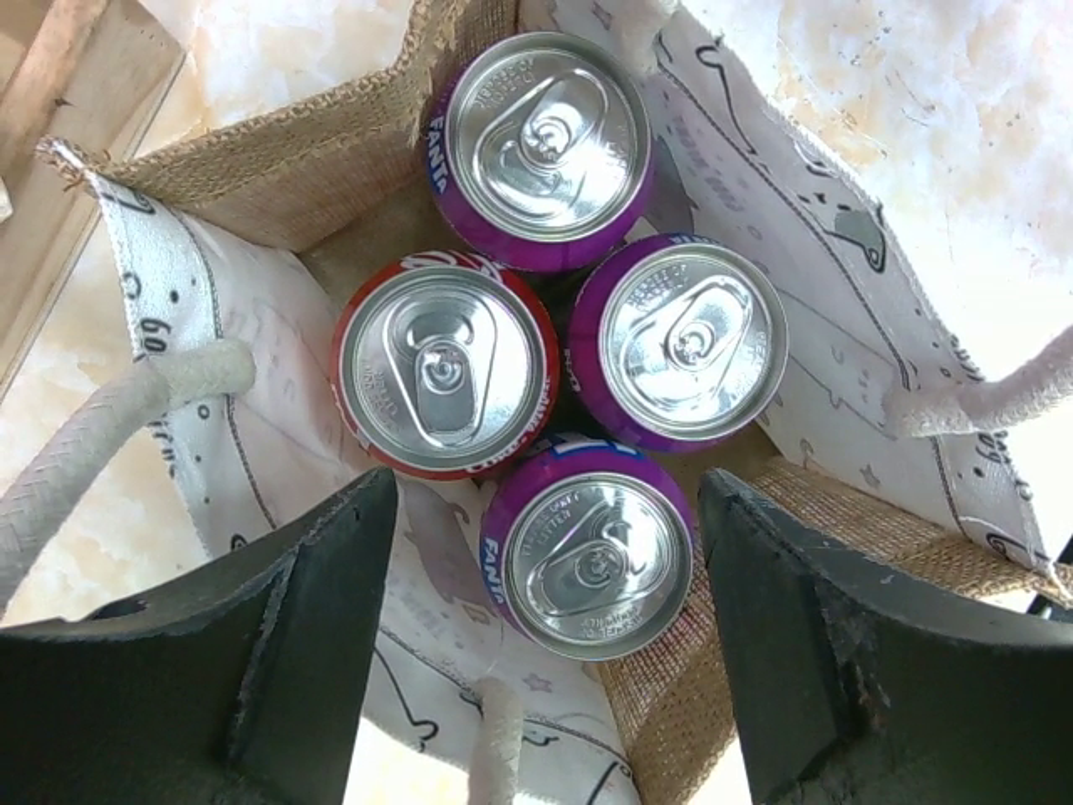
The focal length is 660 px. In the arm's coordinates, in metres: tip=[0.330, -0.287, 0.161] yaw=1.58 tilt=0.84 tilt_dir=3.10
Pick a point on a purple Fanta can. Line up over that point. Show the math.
Purple Fanta can: at (539, 143)
Where the gripper would land: (544, 468)
Error right in the picture ≈ -0.001 m
Error up in the picture ≈ 0.086 m
Picture right, in the arm's axes = (cos(yaw), sin(yaw)) = (cos(1.58), sin(1.58)) = (-0.009, 1.000)
Picture up, in the arm's axes = (-sin(yaw), cos(yaw)) = (-1.000, -0.009)
Move = error right × picture right + error up × picture up = -0.001 × (-0.009, 1.000) + 0.086 × (-1.000, -0.009) = (-0.086, -0.002) m
Target = tip + move = (0.330, -0.287) + (-0.086, -0.002) = (0.244, -0.289) m
Length of the move = √((-0.086)² + (-0.002)²) = 0.086 m
Lined up before moving (within 0.02 m)? 0.086 ≥ 0.02, so no
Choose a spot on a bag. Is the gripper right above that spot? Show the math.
Bag: at (247, 227)
Where the gripper would land: (544, 468)
Error right in the picture ≈ -0.079 m
Error up in the picture ≈ 0.066 m
Picture right, in the arm's axes = (cos(yaw), sin(yaw)) = (cos(1.58), sin(1.58)) = (-0.009, 1.000)
Picture up, in the arm's axes = (-sin(yaw), cos(yaw)) = (-1.000, -0.009)
Move = error right × picture right + error up × picture up = -0.079 × (-0.009, 1.000) + 0.066 × (-1.000, -0.009) = (-0.065, -0.080) m
Target = tip + move = (0.330, -0.287) + (-0.065, -0.080) = (0.265, -0.367) m
Length of the move = √((-0.065)² + (-0.080)²) = 0.103 m
Lined up (within 0.02 m)? 0.103 ≥ 0.02, so no
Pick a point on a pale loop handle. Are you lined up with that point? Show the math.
Pale loop handle: at (161, 384)
Where the gripper would land: (544, 468)
Error right in the picture ≈ -0.078 m
Error up in the picture ≈ 0.024 m
Picture right, in the arm's axes = (cos(yaw), sin(yaw)) = (cos(1.58), sin(1.58)) = (-0.009, 1.000)
Picture up, in the arm's axes = (-sin(yaw), cos(yaw)) = (-1.000, -0.009)
Move = error right × picture right + error up × picture up = -0.078 × (-0.009, 1.000) + 0.024 × (-1.000, -0.009) = (-0.023, -0.078) m
Target = tip + move = (0.330, -0.287) + (-0.023, -0.078) = (0.307, -0.365) m
Length of the move = √((-0.023)² + (-0.078)²) = 0.081 m
Lined up (within 0.02 m)? 0.081 ≥ 0.02, so no
